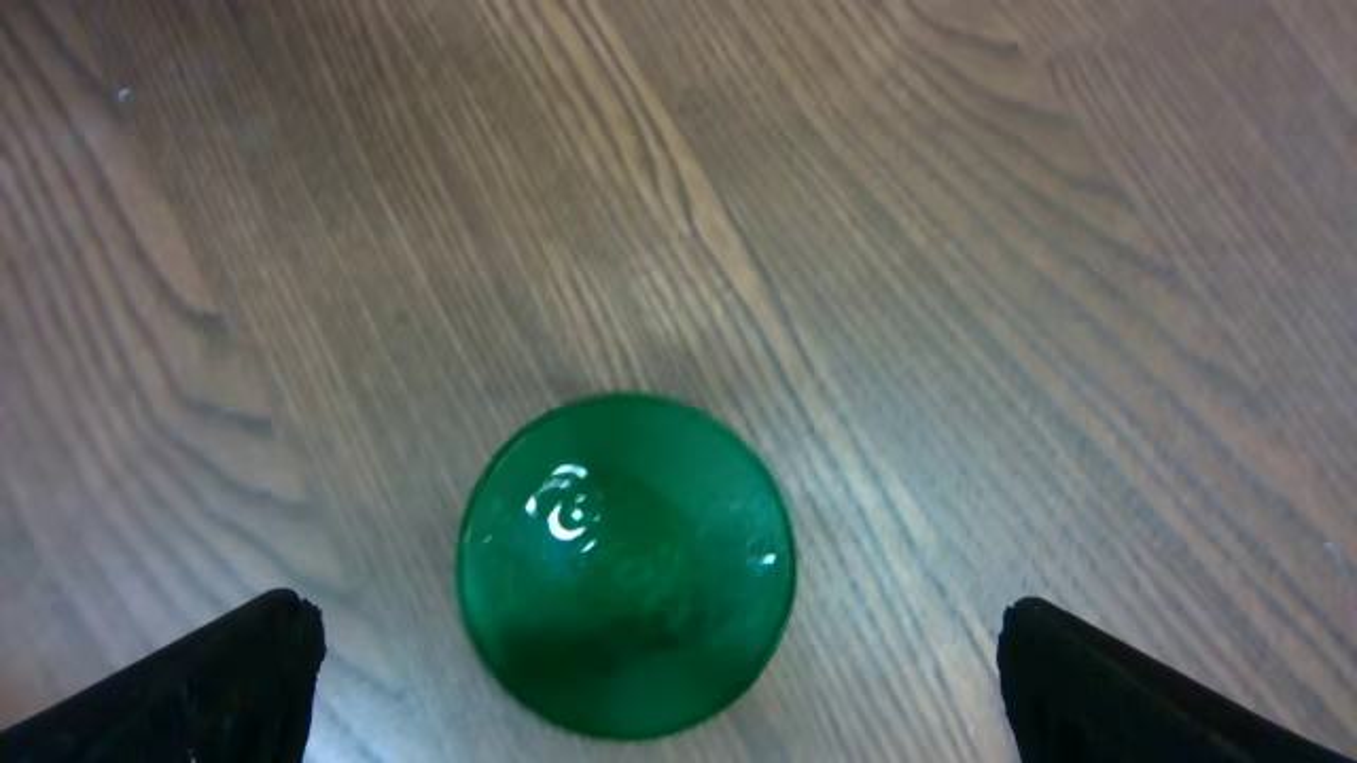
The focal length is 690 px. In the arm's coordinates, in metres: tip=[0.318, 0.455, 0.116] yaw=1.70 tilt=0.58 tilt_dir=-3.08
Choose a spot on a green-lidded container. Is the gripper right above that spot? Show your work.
Green-lidded container: at (628, 549)
Spot straight below the gripper: (663, 590)
Error right in the picture ≈ -0.006 m
Error up in the picture ≈ 0.007 m
Picture right, in the arm's axes = (cos(yaw), sin(yaw)) = (cos(1.70), sin(1.70)) = (-0.129, 0.992)
Picture up, in the arm's axes = (-sin(yaw), cos(yaw)) = (-0.992, -0.129)
Move = error right × picture right + error up × picture up = -0.006 × (-0.129, 0.992) + 0.007 × (-0.992, -0.129) = (-0.006, -0.007) m
Target = tip + move = (0.318, 0.455) + (-0.006, -0.007) = (0.312, 0.448) m
Length of the move = √((-0.006)² + (-0.007)²) = 0.009 m
Lined up (within 0.02 m)? 0.009 < 0.02, so yes
